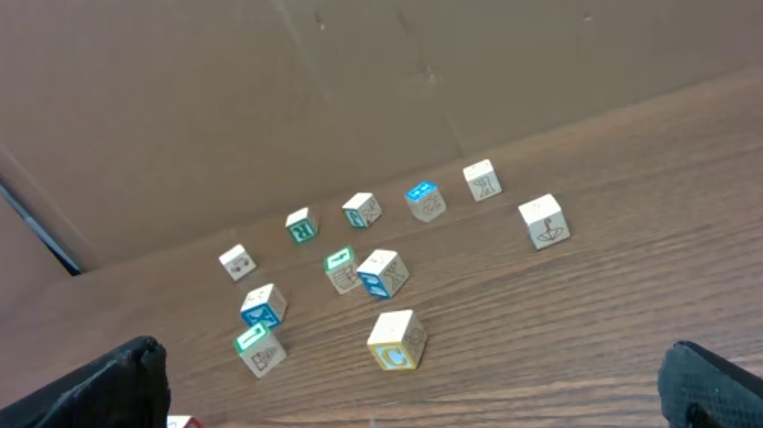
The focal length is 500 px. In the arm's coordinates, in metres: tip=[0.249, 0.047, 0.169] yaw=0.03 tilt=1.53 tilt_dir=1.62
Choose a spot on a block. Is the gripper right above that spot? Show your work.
Block: at (397, 337)
Going straight down, the gripper lands: below the image
Offset right in the image ≈ -0.093 m
Offset up in the image ≈ 0.193 m
Image right, in the arm's axes = (cos(yaw), sin(yaw)) = (cos(0.03), sin(0.03)) = (1.000, 0.030)
Image up, in the arm's axes = (-sin(yaw), cos(yaw)) = (-0.030, 1.000)
Move = offset right * image right + offset up * image up = -0.093 * (1.000, 0.030) + 0.193 * (-0.030, 1.000) = (-0.099, 0.190) m
Goal = tip + move = (0.249, 0.047) + (-0.099, 0.190) = (0.150, 0.237) m
Length of the move = sqrt((-0.099)^2 + 0.190^2) = 0.214 m
Lined up (within 0.02 m)? 0.214 >= 0.02, so no
